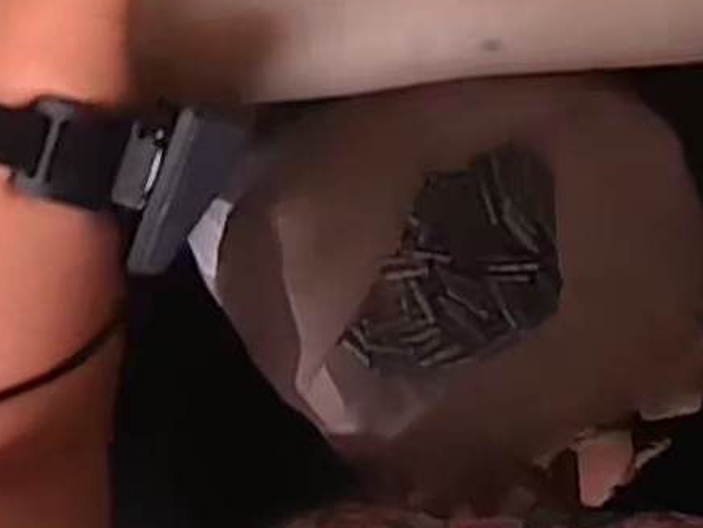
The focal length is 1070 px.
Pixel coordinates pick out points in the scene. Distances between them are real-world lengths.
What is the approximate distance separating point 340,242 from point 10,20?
0.479 metres

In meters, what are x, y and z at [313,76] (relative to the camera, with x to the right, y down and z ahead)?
(-0.016, -0.081, 0.460)

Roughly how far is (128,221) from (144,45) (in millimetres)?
77

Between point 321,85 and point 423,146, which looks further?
point 423,146

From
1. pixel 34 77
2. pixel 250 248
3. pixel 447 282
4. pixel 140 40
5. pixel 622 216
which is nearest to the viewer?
pixel 34 77

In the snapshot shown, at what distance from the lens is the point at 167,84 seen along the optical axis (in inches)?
17.13

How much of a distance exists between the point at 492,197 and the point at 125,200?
56.6 centimetres

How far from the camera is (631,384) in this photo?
2.573 feet

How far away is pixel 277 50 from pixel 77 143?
0.391ft

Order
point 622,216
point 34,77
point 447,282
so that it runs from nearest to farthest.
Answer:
point 34,77, point 622,216, point 447,282

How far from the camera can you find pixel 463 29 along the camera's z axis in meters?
0.462

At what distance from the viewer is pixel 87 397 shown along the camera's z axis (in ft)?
1.332

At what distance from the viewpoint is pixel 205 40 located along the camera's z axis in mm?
439

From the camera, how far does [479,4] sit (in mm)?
459

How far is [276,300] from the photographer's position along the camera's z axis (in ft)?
2.416

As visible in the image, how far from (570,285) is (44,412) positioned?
0.518 meters

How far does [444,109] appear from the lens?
77.2cm

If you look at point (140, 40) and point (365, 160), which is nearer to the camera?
point (140, 40)

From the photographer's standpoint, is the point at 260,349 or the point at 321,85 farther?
the point at 260,349

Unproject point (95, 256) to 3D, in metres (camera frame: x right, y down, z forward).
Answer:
(-0.091, -0.003, 0.380)

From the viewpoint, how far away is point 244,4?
44.3 cm

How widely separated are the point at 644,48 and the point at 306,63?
0.143 metres

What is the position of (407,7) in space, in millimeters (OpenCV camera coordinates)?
(24, -110, 459)
